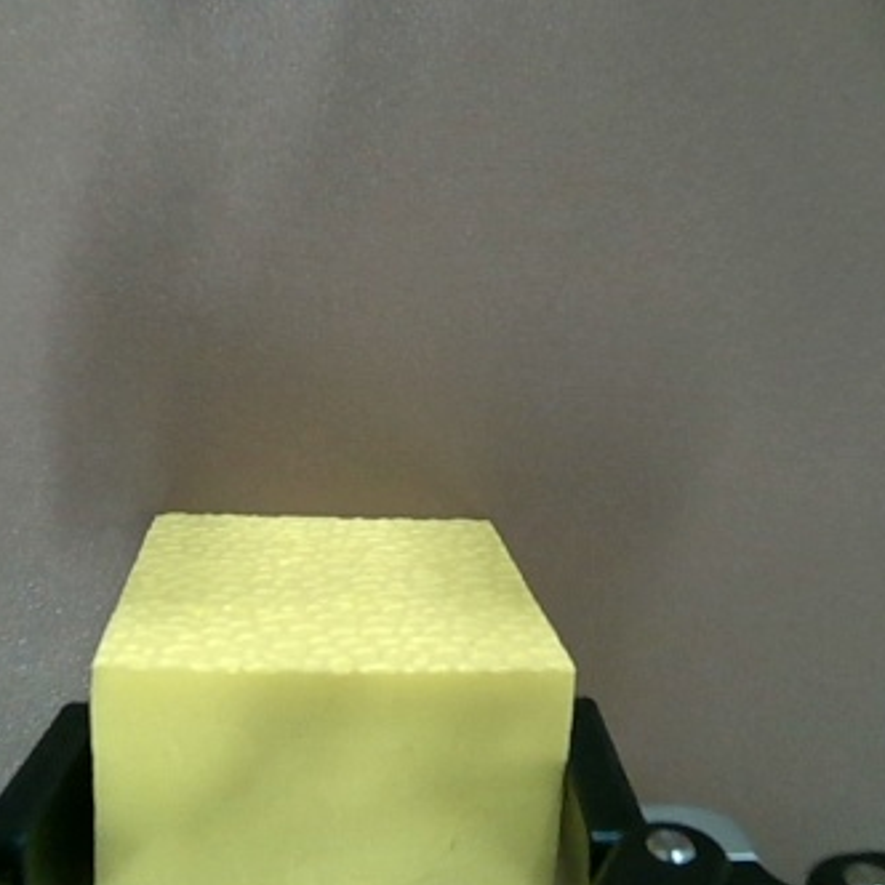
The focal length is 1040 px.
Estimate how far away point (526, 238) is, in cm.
17.9
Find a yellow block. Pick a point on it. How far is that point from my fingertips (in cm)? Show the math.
Where the fingertips would meet: pixel (330, 739), depth: about 16.4 cm
Yellow block: pixel (329, 699), depth: about 12.5 cm
Forward = object depth - fingertip depth = 12.5 - 16.4 = -3.9 cm
Right of the fingertips: about 0.2 cm
Down from the fingertips: about -1.9 cm
Total distance = sqrt(forward^2 + right^2 + down^2) = sqrt((-3.9)^2 + 0.2^2 + (-1.9)^2) = 4.3 cm
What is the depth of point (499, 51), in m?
0.173
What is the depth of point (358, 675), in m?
0.125
